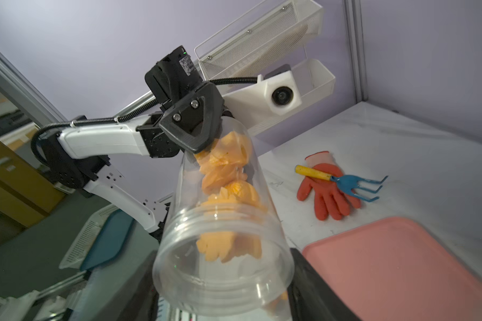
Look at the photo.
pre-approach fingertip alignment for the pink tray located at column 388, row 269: Right 28.8 cm / down 21.6 cm
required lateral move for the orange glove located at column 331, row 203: Right
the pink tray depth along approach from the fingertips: 13.9 cm
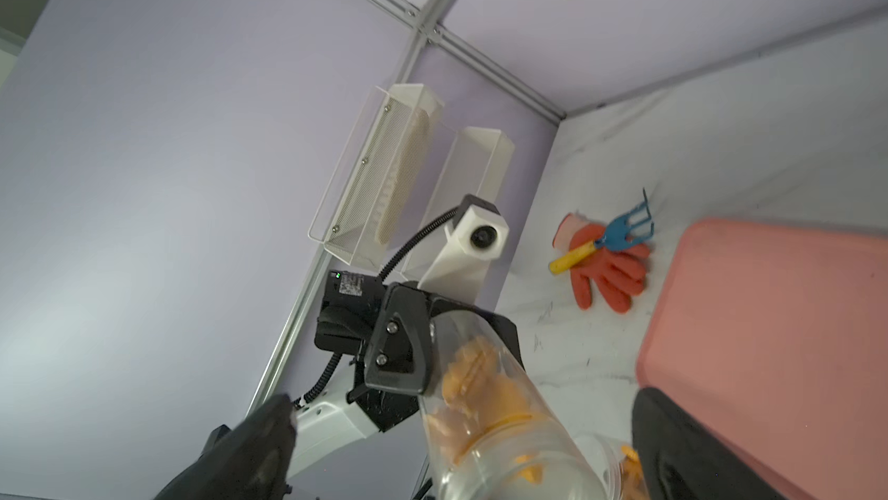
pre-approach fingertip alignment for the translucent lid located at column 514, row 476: Right 1.9 cm / down 5.0 cm
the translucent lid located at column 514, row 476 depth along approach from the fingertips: 1.1 cm
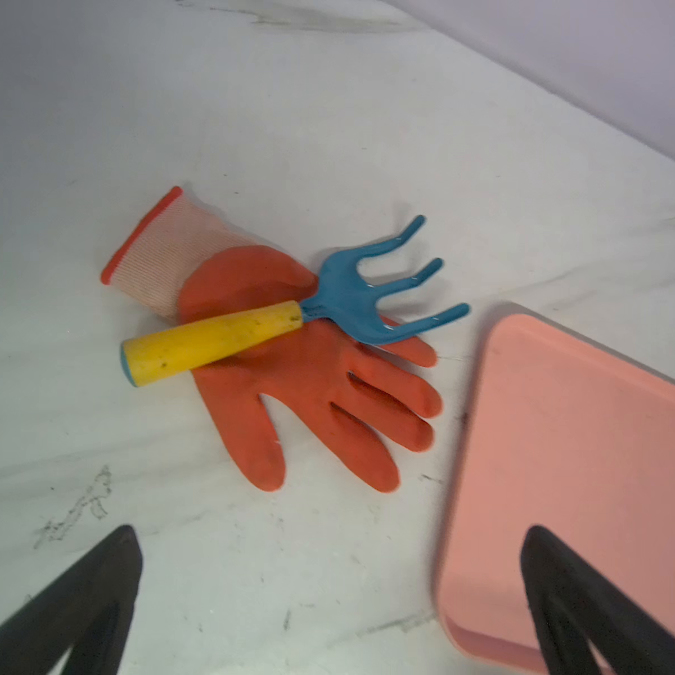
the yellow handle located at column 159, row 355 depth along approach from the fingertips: 11.1 cm
